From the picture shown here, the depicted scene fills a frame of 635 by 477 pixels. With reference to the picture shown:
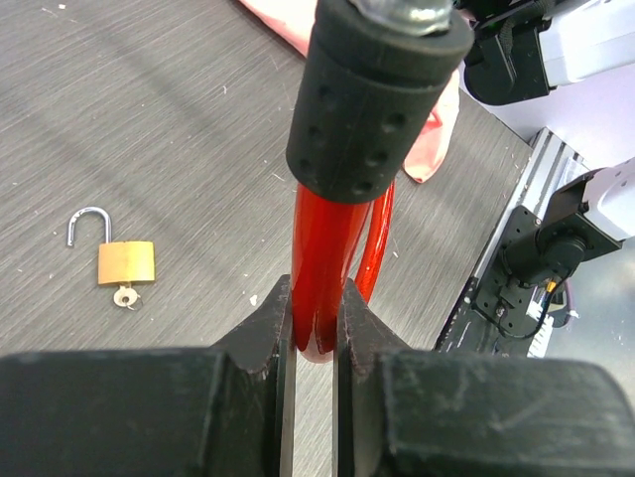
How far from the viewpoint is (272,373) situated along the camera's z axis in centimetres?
6.4

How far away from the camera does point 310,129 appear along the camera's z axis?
62mm

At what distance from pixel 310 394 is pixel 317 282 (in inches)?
12.68

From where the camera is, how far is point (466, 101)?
2.121 feet

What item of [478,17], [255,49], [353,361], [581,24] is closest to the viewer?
[353,361]

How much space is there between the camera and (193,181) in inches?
16.90

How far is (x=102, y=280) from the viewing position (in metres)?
0.346

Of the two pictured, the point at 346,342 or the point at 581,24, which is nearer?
the point at 346,342

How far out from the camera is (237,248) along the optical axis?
41.5 centimetres

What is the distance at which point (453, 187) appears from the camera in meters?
0.558

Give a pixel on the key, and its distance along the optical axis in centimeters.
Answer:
(124, 296), 35.2 centimeters

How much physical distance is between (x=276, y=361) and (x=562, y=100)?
2.484ft

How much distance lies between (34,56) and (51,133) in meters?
0.104

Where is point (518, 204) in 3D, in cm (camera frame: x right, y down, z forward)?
(30.6, -5.4, 58.9)

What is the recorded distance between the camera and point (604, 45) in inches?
11.30

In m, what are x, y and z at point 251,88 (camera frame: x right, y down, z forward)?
(-0.087, -0.197, 0.507)

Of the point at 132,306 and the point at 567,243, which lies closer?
the point at 132,306

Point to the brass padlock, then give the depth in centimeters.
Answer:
(126, 262), 35.7 centimeters

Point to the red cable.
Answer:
(322, 238)

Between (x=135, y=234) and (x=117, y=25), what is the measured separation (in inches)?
11.14
